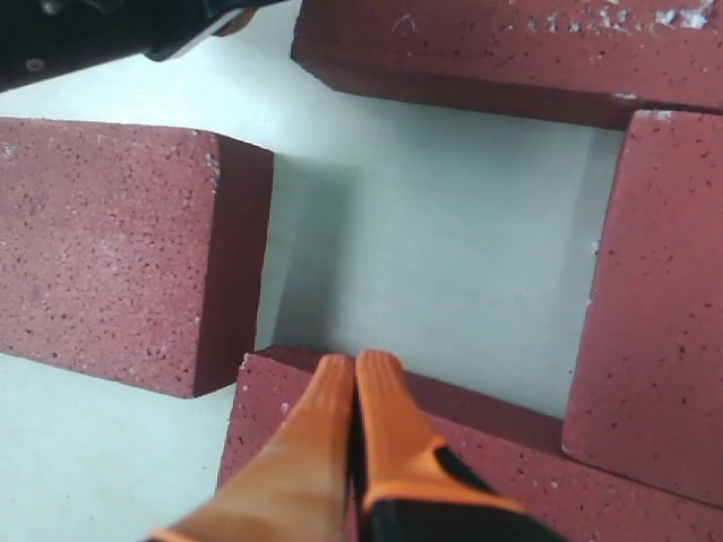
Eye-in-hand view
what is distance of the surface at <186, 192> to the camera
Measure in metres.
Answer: 0.244 metres
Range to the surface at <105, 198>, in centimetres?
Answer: 25.9 centimetres
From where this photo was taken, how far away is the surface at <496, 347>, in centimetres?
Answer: 24.6 centimetres
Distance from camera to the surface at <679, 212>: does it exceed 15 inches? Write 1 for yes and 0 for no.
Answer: 0
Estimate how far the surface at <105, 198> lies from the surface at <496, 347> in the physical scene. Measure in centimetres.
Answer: 19.0 centimetres
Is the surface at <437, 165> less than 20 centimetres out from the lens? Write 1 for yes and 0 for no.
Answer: 0
